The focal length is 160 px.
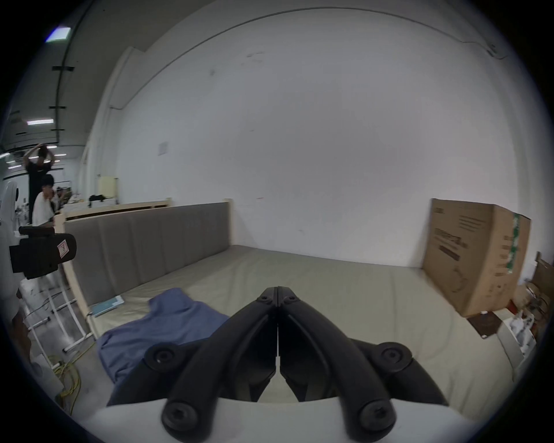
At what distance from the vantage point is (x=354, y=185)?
0.989 meters

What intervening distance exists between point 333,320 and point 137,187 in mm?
3030

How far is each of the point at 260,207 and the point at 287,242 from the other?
0.340 metres

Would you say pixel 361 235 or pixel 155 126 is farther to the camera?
pixel 155 126

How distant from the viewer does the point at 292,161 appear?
1.112 meters

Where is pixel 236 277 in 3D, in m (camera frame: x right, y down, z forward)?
(-0.212, 0.288, 0.807)

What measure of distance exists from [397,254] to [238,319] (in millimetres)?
1240

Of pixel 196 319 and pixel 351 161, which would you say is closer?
pixel 196 319

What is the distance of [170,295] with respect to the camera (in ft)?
1.795

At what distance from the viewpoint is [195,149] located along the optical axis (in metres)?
1.411

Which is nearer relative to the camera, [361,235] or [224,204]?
[361,235]

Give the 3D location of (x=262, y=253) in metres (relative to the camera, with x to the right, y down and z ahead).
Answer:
(-0.107, 0.231, 1.167)

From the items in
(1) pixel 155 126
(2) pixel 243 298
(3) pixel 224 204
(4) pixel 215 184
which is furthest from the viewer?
(1) pixel 155 126

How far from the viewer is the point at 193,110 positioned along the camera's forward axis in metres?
1.366

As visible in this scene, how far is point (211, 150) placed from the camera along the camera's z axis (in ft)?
4.398

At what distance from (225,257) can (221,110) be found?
51.57 inches

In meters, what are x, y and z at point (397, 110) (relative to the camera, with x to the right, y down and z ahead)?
(0.839, -0.778, 0.758)

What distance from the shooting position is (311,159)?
1061 millimetres

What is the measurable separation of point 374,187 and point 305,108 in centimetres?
75.3

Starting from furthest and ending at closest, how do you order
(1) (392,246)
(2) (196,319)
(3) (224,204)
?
(3) (224,204), (1) (392,246), (2) (196,319)

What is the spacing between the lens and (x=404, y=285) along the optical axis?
666mm

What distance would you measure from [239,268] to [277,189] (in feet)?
2.032

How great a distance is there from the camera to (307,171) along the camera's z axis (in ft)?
3.566
